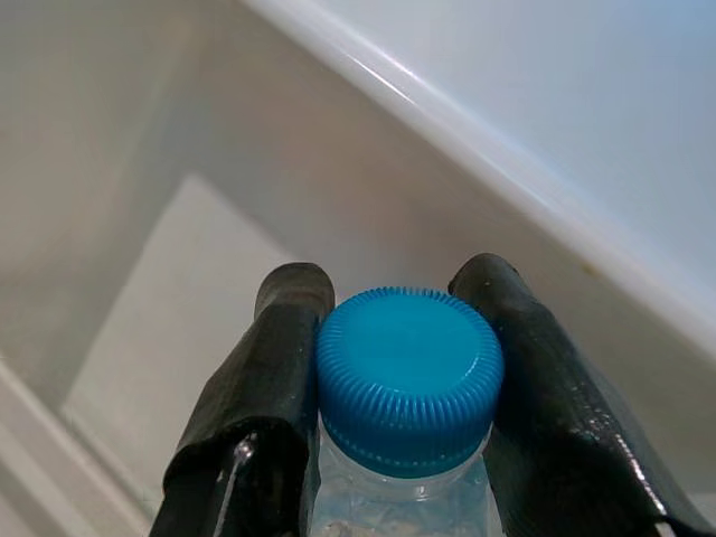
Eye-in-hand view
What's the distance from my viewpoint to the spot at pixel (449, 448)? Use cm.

around 6.4 centimetres

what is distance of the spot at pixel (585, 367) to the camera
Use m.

around 0.063 metres

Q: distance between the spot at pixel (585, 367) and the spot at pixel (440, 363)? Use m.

around 0.020 metres

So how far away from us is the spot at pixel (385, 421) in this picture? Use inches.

around 2.5 inches

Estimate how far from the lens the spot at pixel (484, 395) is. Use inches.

around 2.5 inches

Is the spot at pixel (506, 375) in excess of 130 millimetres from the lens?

no

